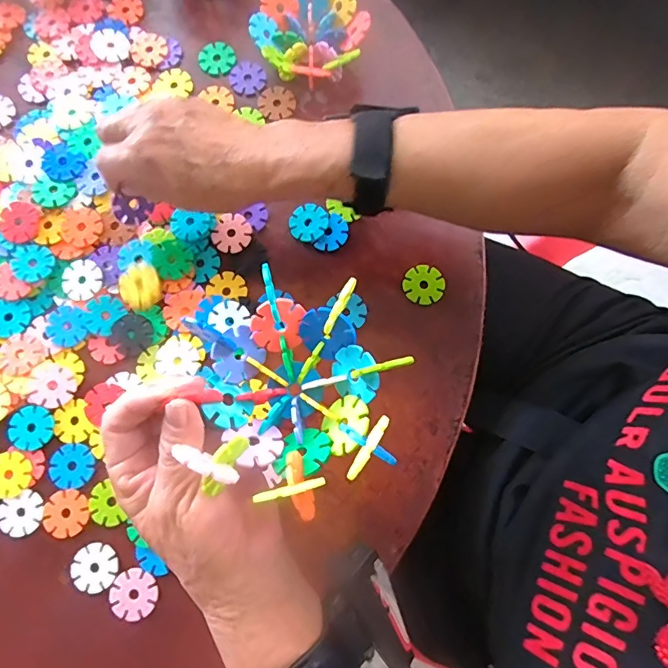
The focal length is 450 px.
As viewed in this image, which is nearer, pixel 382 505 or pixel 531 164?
pixel 531 164

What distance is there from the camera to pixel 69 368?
13.47 inches

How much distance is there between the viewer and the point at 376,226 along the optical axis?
371 mm

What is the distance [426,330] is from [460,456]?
4.61 inches

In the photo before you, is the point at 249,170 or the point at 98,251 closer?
the point at 249,170

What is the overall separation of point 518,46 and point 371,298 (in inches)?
36.96

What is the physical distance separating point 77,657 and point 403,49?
0.530 m

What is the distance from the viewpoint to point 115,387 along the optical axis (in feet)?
1.116

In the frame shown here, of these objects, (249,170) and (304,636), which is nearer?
(304,636)

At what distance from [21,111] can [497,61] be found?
99.5cm

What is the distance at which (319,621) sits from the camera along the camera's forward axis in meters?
0.251

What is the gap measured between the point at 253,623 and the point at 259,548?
0.034 meters

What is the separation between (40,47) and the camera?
393mm

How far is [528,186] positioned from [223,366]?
199 mm

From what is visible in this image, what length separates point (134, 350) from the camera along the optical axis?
1.124 feet

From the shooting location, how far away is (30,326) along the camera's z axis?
13.64 inches

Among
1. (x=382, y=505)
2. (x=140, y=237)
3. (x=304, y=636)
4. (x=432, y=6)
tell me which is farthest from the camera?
(x=432, y=6)

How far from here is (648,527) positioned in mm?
213

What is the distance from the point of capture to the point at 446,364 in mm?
346

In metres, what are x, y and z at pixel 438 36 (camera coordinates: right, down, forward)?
(0.230, -0.653, 0.997)

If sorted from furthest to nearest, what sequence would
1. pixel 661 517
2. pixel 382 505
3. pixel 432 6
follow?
1. pixel 432 6
2. pixel 382 505
3. pixel 661 517

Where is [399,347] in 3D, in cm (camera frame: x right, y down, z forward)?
(5.0, 1.1, 34.7)

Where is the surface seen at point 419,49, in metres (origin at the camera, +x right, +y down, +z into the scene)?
(0.074, -0.246, 0.392)
